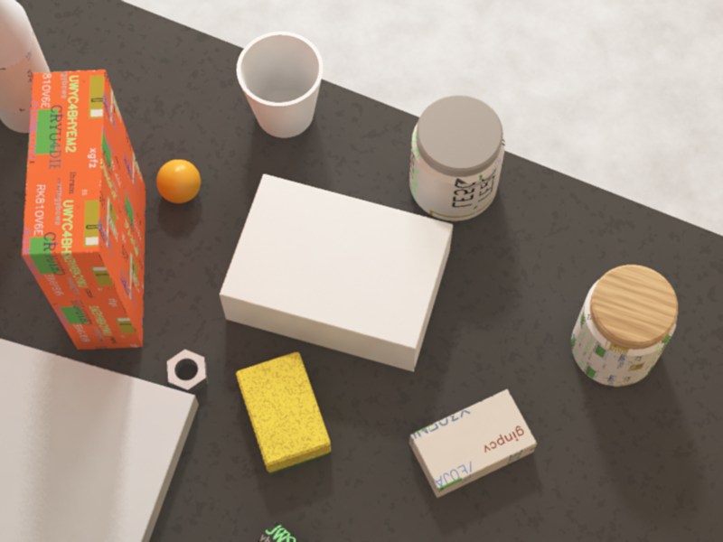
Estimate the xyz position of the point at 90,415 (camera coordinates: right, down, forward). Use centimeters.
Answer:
(-22.9, 12.2, 114.1)

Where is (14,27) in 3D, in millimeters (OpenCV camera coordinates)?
(-295, -207, 1146)

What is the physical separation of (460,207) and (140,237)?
28.8cm

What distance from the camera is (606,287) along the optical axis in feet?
3.607

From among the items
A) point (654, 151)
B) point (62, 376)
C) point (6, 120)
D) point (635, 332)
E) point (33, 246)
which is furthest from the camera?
point (654, 151)

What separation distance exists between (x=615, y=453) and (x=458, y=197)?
0.850ft

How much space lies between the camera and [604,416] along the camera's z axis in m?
1.166

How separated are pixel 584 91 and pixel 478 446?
41.79 inches

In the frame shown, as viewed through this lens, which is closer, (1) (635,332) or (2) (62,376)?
(1) (635,332)

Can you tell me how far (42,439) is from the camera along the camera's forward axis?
3.716 feet

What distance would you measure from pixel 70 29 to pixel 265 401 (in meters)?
0.442

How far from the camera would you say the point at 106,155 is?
1.050 metres

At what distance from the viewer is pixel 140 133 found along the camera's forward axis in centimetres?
127.7

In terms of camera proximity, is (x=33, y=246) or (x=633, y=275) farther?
(x=633, y=275)

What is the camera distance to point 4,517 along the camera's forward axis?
43.59 inches

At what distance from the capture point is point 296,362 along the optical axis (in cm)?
115.3

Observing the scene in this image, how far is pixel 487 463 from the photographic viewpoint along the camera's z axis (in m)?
1.122
